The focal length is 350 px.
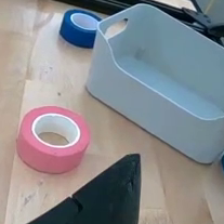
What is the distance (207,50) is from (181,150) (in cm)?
15.0

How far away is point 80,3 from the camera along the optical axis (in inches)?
22.42

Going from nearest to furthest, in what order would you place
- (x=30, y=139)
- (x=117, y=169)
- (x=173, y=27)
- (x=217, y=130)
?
1. (x=117, y=169)
2. (x=30, y=139)
3. (x=217, y=130)
4. (x=173, y=27)

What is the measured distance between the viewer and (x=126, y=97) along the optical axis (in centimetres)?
39.1

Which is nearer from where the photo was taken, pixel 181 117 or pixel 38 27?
pixel 181 117

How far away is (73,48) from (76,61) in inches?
1.14

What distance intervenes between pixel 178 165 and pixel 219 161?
60mm

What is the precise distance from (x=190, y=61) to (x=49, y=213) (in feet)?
1.397

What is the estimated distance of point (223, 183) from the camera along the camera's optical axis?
37.6 cm

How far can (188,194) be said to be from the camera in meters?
0.350

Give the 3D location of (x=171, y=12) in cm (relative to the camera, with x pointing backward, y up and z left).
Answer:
(-64.2, 18.7, -11.3)

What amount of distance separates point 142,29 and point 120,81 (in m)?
0.129

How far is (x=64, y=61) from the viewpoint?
0.454m

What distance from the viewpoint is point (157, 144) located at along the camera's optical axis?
0.392 metres

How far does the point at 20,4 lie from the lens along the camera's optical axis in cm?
51.8

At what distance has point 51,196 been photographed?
0.304 meters

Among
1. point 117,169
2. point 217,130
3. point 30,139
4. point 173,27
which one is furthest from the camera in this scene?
point 173,27

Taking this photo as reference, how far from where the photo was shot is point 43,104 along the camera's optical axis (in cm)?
38.4

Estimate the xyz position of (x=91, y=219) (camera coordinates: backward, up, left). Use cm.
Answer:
(-6.6, -2.0, 0.4)

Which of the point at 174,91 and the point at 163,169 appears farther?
the point at 174,91

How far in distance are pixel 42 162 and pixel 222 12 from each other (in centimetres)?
333.9

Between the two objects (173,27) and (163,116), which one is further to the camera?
(173,27)

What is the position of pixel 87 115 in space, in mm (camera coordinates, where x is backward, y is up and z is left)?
(-392, -3, 26)
